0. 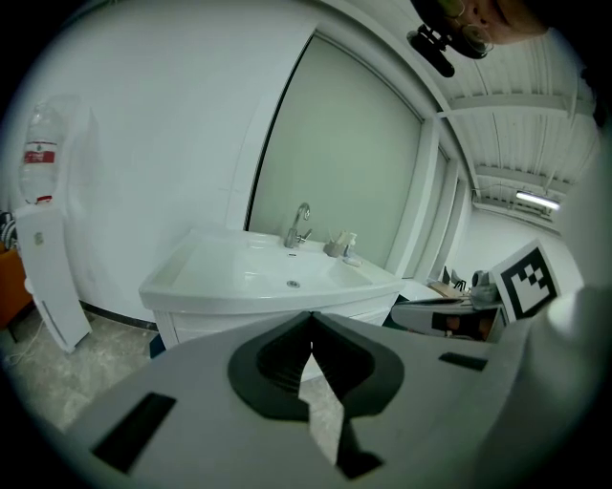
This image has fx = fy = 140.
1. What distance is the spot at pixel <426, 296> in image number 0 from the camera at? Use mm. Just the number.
1297
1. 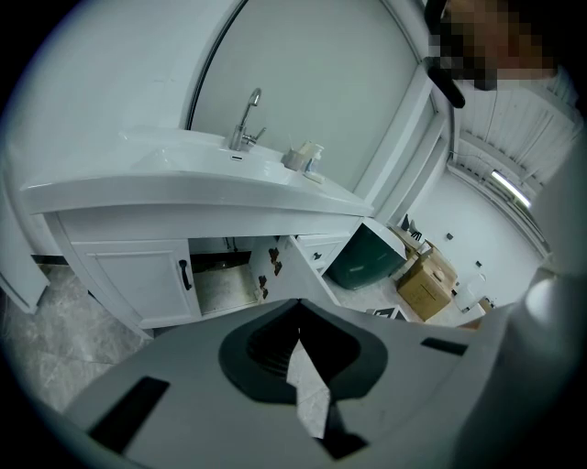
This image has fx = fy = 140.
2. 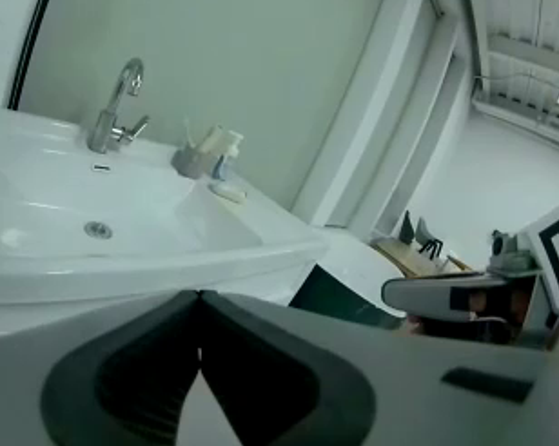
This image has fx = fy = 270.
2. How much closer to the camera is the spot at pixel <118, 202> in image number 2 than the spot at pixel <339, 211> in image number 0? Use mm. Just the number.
515
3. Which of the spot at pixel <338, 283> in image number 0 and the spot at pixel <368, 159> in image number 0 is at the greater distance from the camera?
spot at pixel <368, 159> in image number 0
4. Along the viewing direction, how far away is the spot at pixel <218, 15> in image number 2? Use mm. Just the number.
777
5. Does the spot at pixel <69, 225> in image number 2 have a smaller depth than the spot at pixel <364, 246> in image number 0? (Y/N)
Y
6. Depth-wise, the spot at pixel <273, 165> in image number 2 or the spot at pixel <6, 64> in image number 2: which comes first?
spot at pixel <6, 64> in image number 2
